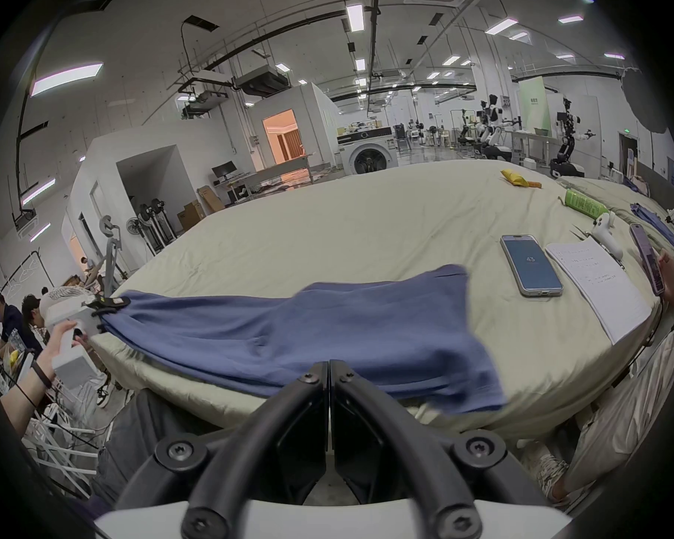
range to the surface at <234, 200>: 570 centimeters.
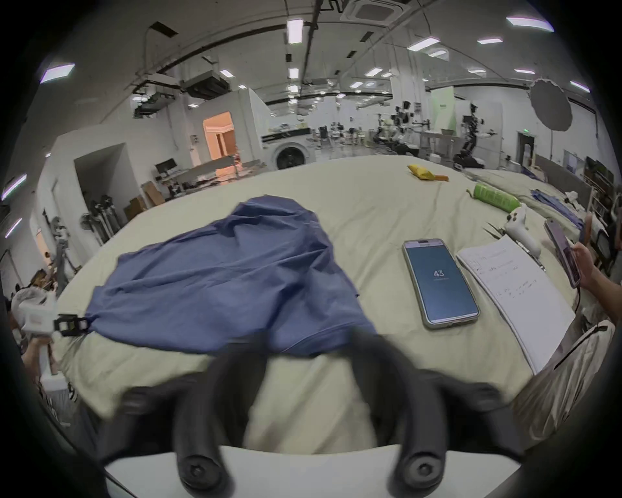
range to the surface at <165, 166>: 424 centimeters.
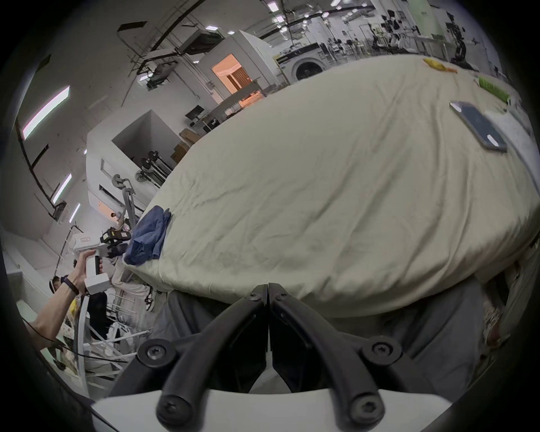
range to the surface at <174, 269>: 28 centimeters.
